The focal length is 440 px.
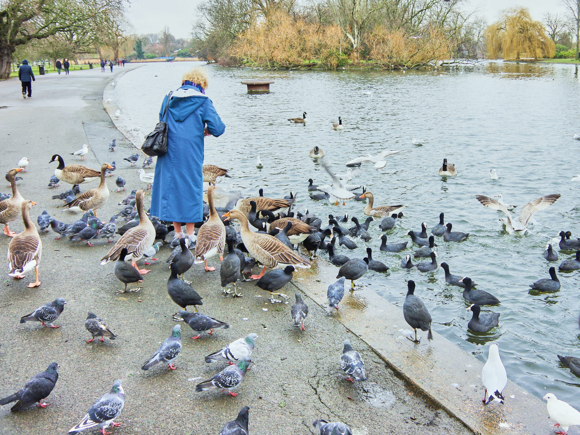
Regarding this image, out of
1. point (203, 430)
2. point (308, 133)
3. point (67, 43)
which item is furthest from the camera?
point (67, 43)

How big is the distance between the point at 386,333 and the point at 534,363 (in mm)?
2210

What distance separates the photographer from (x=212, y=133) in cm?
646

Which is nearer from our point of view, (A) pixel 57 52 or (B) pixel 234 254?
(B) pixel 234 254

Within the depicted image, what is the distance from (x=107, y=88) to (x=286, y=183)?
2920 cm

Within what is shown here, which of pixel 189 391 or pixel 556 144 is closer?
pixel 189 391

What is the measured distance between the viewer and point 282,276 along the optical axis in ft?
18.8

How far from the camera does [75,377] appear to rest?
4.17 m

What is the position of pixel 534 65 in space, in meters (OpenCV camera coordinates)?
(32.58, -20.22, 58.91)

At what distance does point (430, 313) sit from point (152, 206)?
459 cm

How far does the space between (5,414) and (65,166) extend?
8624mm

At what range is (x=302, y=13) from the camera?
252 ft

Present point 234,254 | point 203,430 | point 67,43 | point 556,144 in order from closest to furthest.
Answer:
1. point 203,430
2. point 234,254
3. point 556,144
4. point 67,43

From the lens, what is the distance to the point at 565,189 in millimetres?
12779

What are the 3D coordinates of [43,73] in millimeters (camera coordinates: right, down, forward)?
(-30583, -17864, 54186)

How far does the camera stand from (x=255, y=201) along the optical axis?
30.9 feet

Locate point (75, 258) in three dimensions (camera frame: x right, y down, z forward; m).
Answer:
(-3.36, 0.64, 6.84)

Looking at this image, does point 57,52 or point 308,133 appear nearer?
point 308,133

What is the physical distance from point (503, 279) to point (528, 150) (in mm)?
11337

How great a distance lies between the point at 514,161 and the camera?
15.7 metres

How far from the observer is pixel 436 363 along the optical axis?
14.9ft

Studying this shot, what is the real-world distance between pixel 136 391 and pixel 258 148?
1484 cm

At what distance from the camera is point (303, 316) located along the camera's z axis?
4.99m
